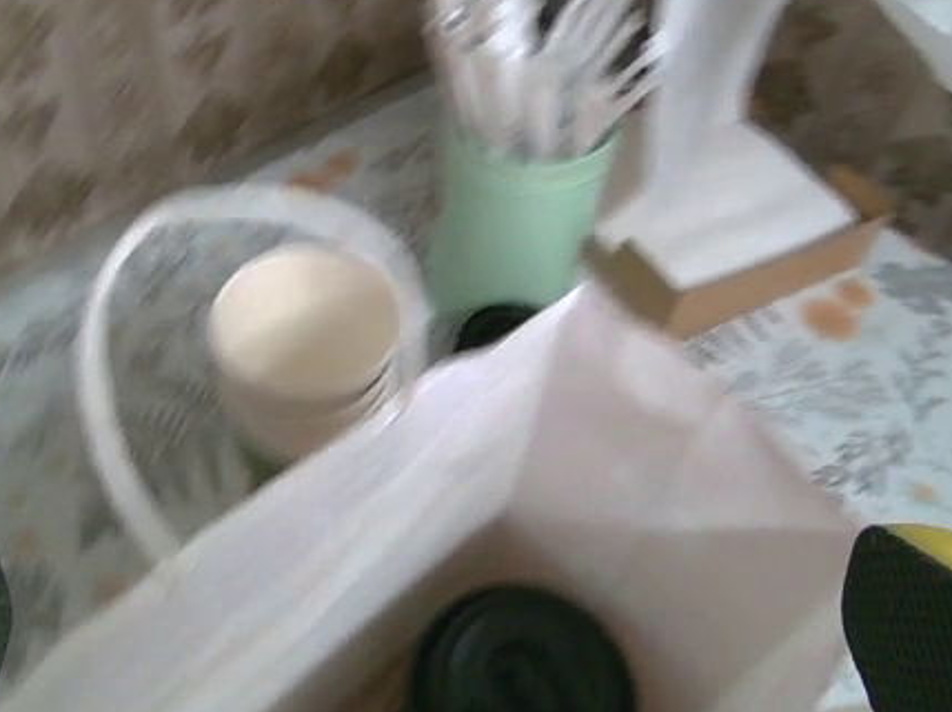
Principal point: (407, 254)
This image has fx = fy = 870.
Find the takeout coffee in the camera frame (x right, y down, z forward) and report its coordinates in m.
(0.041, 0.161, 0.320)
